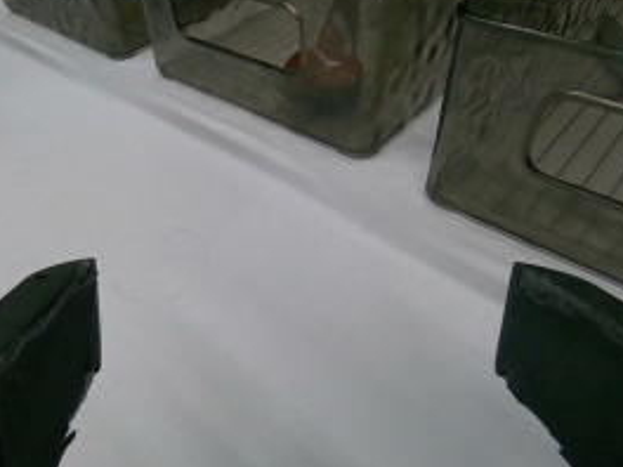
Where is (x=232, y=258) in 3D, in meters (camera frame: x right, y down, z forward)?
(-0.031, 0.010, 0.197)

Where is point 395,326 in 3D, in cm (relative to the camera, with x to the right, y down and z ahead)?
(2.7, 3.1, 17.5)

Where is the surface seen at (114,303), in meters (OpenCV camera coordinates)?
(-0.073, 0.026, 0.181)

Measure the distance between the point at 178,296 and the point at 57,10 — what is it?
0.252 meters

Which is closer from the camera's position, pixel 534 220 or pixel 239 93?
pixel 534 220

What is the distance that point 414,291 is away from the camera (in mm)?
186

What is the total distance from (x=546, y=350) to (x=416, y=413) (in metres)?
0.073

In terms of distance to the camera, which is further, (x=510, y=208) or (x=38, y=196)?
(x=38, y=196)

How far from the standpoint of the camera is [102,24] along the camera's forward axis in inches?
11.81

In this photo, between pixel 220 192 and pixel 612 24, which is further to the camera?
pixel 612 24

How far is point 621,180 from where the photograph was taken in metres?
0.227

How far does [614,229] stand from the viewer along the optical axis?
0.176 metres

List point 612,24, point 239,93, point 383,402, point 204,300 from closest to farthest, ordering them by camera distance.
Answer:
point 383,402 → point 204,300 → point 239,93 → point 612,24

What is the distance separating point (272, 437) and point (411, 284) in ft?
0.243

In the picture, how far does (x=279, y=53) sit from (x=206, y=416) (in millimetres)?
229

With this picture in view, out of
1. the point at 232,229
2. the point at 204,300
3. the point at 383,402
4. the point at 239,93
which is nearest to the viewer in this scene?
the point at 383,402

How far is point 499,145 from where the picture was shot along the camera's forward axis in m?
0.184

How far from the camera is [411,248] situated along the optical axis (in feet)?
0.656

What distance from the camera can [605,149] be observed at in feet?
0.791

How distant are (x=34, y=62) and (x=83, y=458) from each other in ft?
0.897

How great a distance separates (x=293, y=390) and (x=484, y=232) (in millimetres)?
98

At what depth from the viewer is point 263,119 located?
26.2cm

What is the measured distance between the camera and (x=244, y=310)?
0.590 feet
